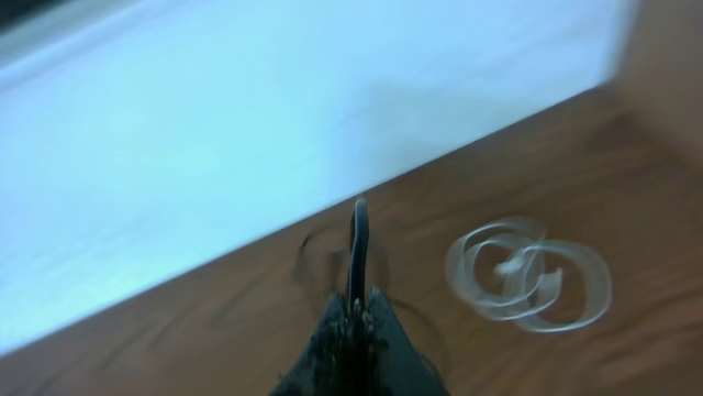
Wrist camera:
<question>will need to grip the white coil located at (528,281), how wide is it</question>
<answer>About 11 cm.</answer>
